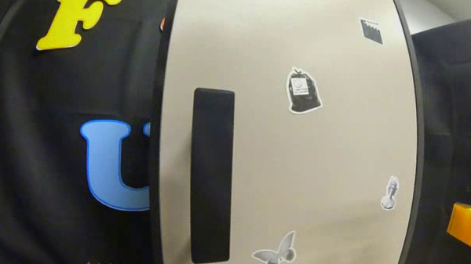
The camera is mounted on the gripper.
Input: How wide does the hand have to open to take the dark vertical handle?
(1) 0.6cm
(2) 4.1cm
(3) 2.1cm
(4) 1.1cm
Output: (2)
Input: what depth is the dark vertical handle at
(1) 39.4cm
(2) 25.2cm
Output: (2)
